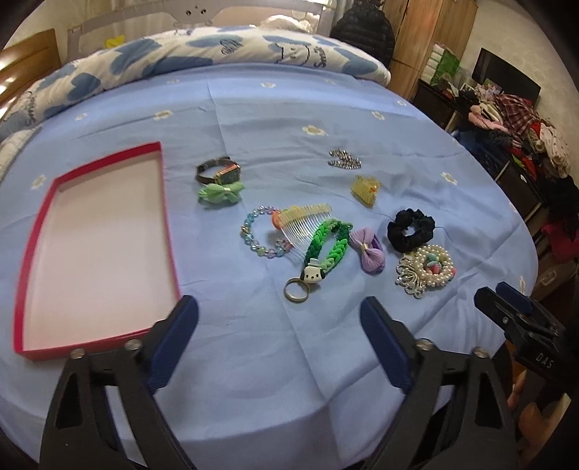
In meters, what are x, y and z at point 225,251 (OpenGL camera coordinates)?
(-0.053, -0.013, -0.216)

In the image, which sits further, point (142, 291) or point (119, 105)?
point (119, 105)

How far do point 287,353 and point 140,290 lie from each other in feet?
0.464

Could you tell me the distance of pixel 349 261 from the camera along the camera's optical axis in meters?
0.225

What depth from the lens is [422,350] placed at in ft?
0.204

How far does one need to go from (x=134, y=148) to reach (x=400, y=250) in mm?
402

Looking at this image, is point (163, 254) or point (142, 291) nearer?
point (142, 291)

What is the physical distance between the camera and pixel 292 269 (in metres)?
0.213

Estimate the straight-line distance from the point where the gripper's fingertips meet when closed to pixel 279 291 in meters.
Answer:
0.066

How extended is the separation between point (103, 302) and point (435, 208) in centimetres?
47.4

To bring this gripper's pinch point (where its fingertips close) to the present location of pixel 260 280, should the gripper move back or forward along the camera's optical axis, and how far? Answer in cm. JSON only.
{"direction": "forward", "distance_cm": 7.0}

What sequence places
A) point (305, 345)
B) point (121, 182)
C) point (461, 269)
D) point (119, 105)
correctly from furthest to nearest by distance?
point (119, 105), point (121, 182), point (461, 269), point (305, 345)

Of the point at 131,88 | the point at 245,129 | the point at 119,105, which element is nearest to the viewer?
the point at 245,129

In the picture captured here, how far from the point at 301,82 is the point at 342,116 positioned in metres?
0.282

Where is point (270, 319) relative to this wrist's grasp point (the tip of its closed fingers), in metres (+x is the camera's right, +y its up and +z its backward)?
(-0.007, -0.033, -0.047)

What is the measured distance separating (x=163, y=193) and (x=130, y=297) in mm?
141

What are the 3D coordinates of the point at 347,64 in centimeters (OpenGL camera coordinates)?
(32.8, 83.1, -79.2)

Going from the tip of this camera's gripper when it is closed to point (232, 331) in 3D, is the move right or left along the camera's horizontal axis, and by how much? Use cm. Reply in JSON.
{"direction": "left", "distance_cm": 3.7}

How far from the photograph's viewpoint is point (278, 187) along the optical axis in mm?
288

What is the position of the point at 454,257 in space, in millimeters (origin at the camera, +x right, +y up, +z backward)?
(249, -28, -245)

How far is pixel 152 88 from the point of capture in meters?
0.507

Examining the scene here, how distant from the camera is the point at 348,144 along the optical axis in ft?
1.305

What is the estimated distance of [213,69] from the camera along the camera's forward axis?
61.8cm

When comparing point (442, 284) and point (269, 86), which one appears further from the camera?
point (269, 86)

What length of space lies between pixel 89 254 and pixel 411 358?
29.0 cm

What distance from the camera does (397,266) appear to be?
0.743ft

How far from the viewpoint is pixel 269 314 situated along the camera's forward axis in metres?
0.180
